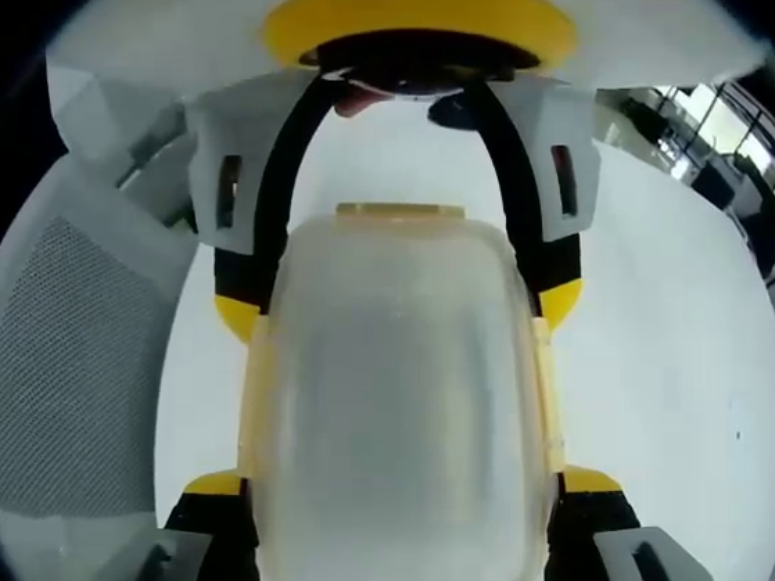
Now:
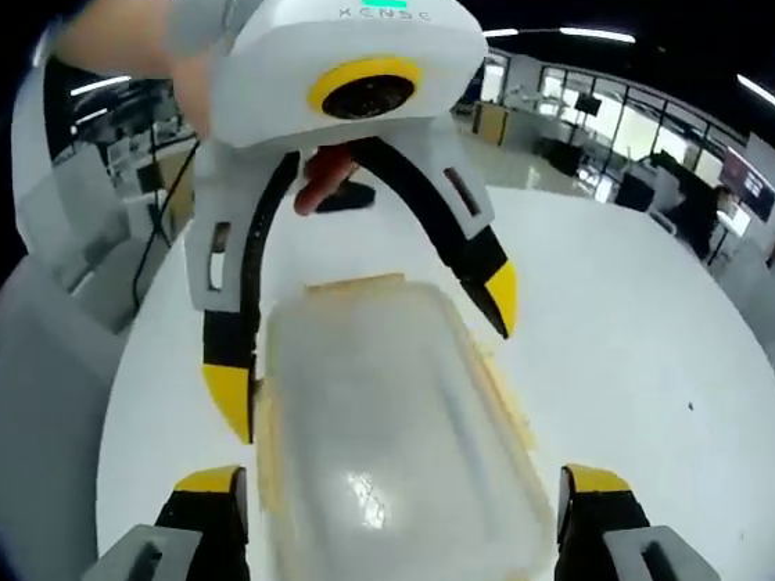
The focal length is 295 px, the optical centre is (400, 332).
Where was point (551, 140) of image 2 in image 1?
[637, 103]
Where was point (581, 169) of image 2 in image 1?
[663, 141]
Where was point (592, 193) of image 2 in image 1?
[669, 167]
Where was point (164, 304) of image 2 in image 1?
hidden
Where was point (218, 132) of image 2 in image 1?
moved
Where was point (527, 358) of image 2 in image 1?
[645, 348]
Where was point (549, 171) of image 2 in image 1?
[631, 132]
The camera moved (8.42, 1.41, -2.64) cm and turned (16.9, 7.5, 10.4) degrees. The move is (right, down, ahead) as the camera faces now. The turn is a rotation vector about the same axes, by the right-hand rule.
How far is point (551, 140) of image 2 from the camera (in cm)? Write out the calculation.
Same point in image 1: (637, 103)
Lens distortion: too large to triangulate
Depth: about 336.3 cm
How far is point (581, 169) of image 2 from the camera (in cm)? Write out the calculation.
Same point in image 1: (663, 141)
Lens distortion: too large to triangulate
Depth: about 329.9 cm
